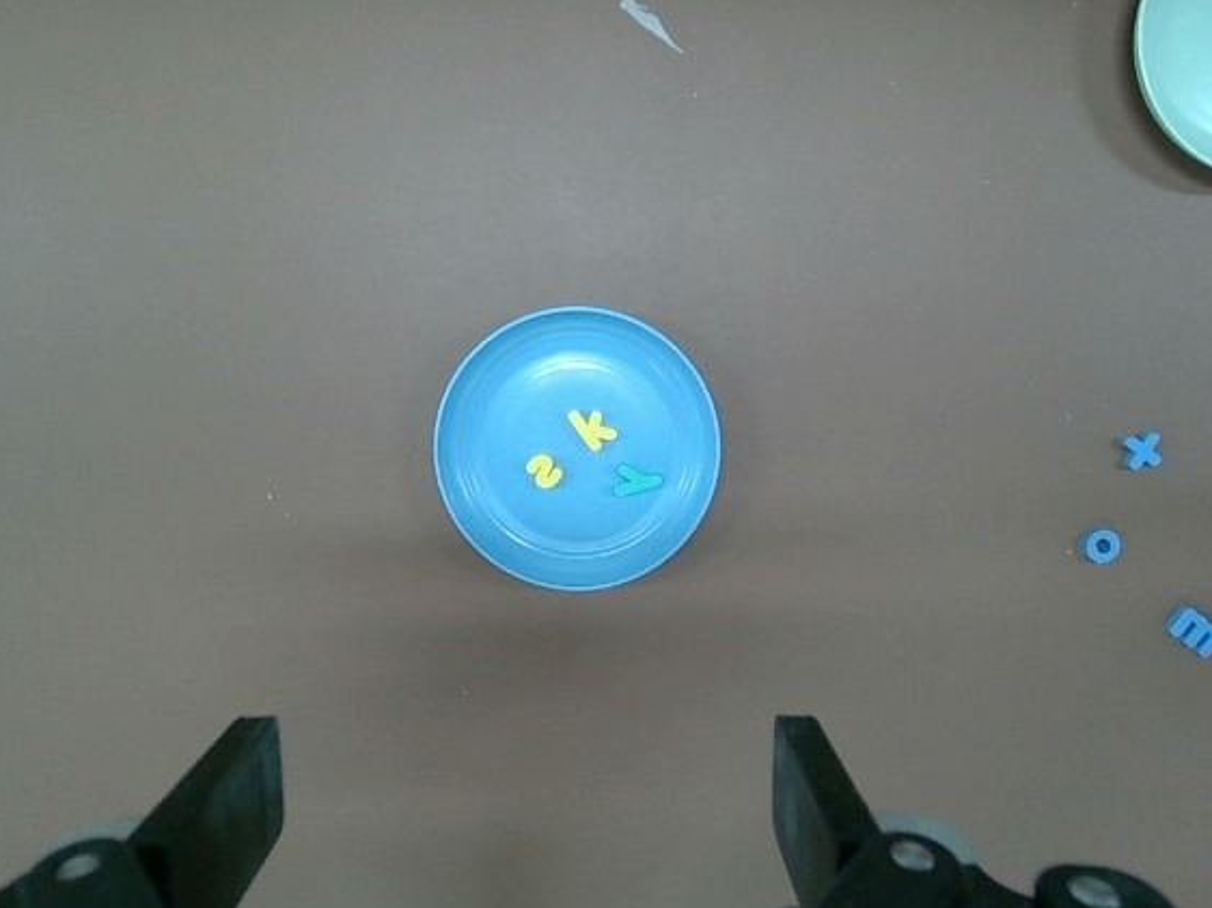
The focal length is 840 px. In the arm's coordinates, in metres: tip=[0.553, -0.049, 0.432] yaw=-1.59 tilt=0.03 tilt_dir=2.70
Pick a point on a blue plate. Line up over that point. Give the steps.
Blue plate: at (579, 425)
Spot straight below the gripper: (576, 435)
Gap right in the image ≈ 0.002 m
Gap up in the image ≈ 0.007 m
Image right, in the arm's axes = (cos(yaw), sin(yaw)) = (cos(-1.59), sin(-1.59)) = (-0.019, -1.000)
Image up, in the arm's axes = (-sin(yaw), cos(yaw)) = (1.000, -0.019)
Move = gap right × image right + gap up × image up = 0.002 × (-0.019, -1.000) + 0.007 × (1.000, -0.019) = (0.007, -0.002) m
Goal = tip + move = (0.553, -0.049) + (0.007, -0.002) = (0.560, -0.051) m
Distance to move = √(0.007² + (-0.002)²) = 0.007 m
Already lined up (within 0.02 m)? 0.007 < 0.02, so yes
